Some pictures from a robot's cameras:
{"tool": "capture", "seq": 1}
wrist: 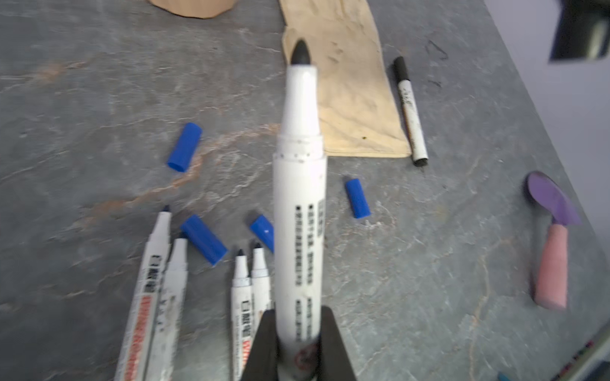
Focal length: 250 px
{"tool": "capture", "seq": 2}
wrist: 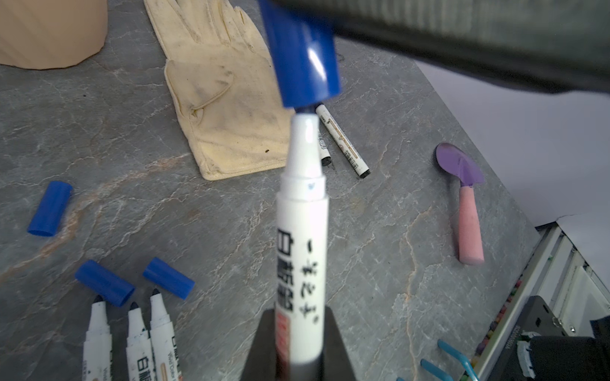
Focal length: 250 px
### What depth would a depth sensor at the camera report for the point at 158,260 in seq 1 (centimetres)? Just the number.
15.4

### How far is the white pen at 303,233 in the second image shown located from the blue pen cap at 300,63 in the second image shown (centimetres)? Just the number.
3.3

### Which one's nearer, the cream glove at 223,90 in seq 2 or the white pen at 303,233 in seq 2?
white pen

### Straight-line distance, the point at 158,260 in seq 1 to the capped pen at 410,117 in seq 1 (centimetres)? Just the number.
28.4

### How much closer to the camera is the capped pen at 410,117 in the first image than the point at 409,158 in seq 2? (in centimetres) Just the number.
8.6

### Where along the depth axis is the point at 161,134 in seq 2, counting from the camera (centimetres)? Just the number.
22.3

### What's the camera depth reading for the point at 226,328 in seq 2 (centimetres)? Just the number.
18.9

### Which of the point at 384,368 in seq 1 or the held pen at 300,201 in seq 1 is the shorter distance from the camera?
held pen at 300,201 in seq 1

